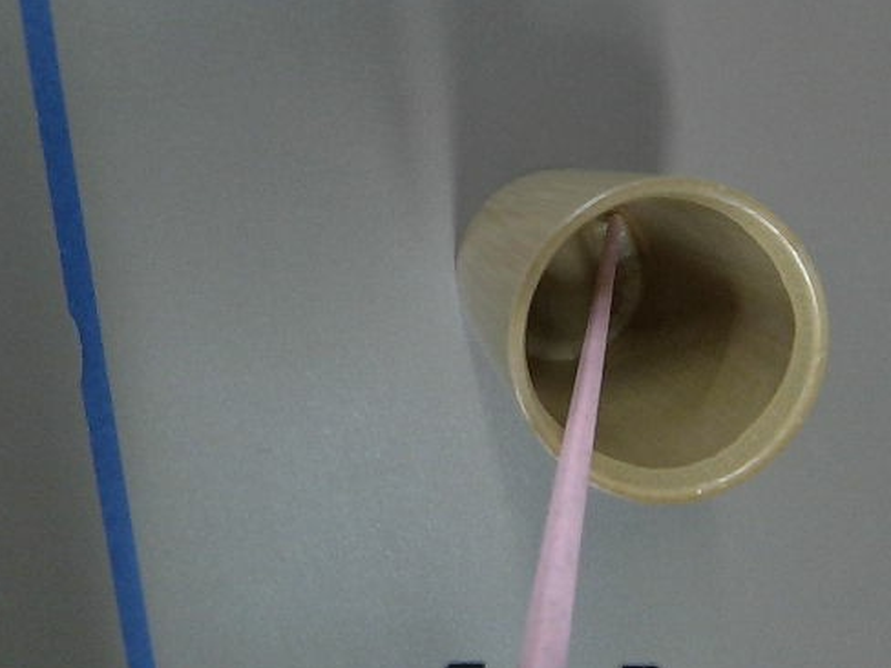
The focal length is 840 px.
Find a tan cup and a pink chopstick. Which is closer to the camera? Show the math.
Tan cup: at (714, 365), depth ≈ 24.9 cm
Pink chopstick: at (552, 597), depth ≈ 16.3 cm
Depths: 16.3 < 24.9
Closer to the camera: pink chopstick
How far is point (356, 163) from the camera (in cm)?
31.6
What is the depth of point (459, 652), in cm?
34.4
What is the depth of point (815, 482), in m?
0.357
